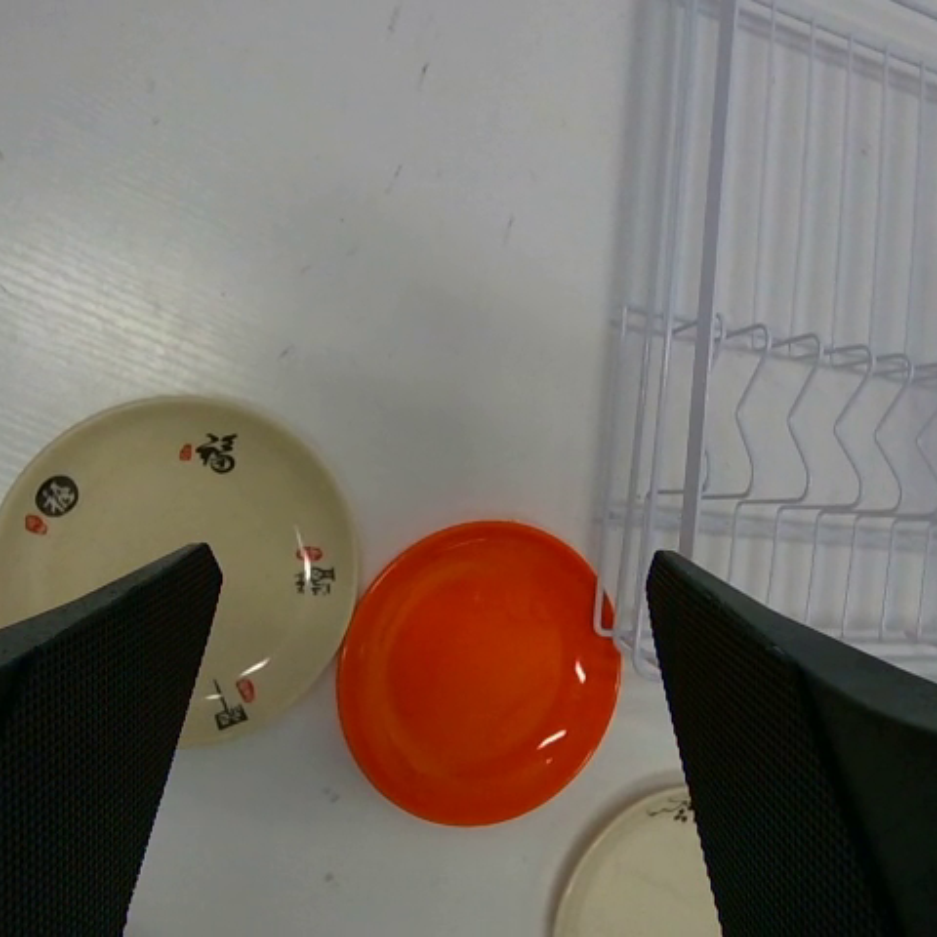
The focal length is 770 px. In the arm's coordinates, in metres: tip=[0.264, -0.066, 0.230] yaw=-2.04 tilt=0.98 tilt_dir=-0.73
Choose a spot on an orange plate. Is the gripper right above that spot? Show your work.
Orange plate: at (481, 678)
Where the gripper would land: (277, 531)
Error right in the image ≈ 0.101 m
Error up in the image ≈ -0.074 m
Image right, in the arm's axes = (cos(yaw), sin(yaw)) = (cos(-2.04), sin(-2.04)) = (-0.452, -0.892)
Image up, in the arm's axes = (-sin(yaw), cos(yaw)) = (0.892, -0.452)
Move = error right * image right + error up * image up = 0.101 * (-0.452, -0.892) + (-0.074) * (0.892, -0.452) = (-0.112, -0.057) m
New position = tip + move = (0.264, -0.066) + (-0.112, -0.057) = (0.152, -0.123) m
Length of the move = sqrt((-0.112)^2 + (-0.057)^2) = 0.126 m
Lined up (within 0.02 m)? 0.126 >= 0.02, so no
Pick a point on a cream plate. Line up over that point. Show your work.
Cream plate: at (155, 477)
Where the gripper would land: (277, 531)
Error right in the image ≈ -0.053 m
Error up in the image ≈ 0.023 m
Image right, in the arm's axes = (cos(yaw), sin(yaw)) = (cos(-2.04), sin(-2.04)) = (-0.452, -0.892)
Image up, in the arm's axes = (-sin(yaw), cos(yaw)) = (0.892, -0.452)
Move = error right * image right + error up * image up = -0.053 * (-0.452, -0.892) + 0.023 * (0.892, -0.452) = (0.044, 0.037) m
New position = tip + move = (0.264, -0.066) + (0.044, 0.037) = (0.308, -0.029) m
Length of the move = sqrt(0.044^2 + 0.037^2) = 0.057 m
Lined up to begin with (within 0.02 m)? 0.057 >= 0.02, so no
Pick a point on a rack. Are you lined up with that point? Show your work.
Rack: at (844, 405)
Where the gripper would land: (277, 531)
Error right in the image ≈ 0.337 m
Error up in the image ≈ 0.078 m
Image right, in the arm's axes = (cos(yaw), sin(yaw)) = (cos(-2.04), sin(-2.04)) = (-0.452, -0.892)
Image up, in the arm's axes = (-sin(yaw), cos(yaw)) = (0.892, -0.452)
Move = error right * image right + error up * image up = 0.337 * (-0.452, -0.892) + 0.078 * (0.892, -0.452) = (-0.083, -0.336) m
New position = tip + move = (0.264, -0.066) + (-0.083, -0.336) = (0.181, -0.402) m
Length of the move = sqrt((-0.083)^2 + (-0.336)^2) = 0.346 m
Lined up (within 0.02 m)? 0.346 >= 0.02, so no
